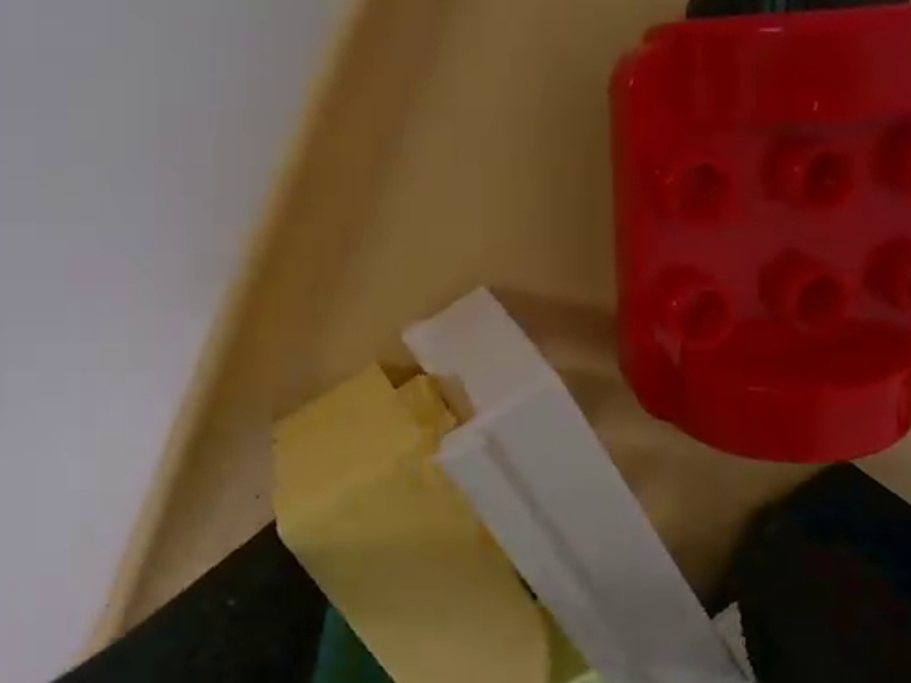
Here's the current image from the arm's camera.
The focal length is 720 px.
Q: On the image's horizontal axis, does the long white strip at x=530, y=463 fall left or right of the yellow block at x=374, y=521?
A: right
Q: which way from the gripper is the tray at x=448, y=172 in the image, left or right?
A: left
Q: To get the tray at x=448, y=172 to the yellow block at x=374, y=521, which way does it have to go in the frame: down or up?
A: down
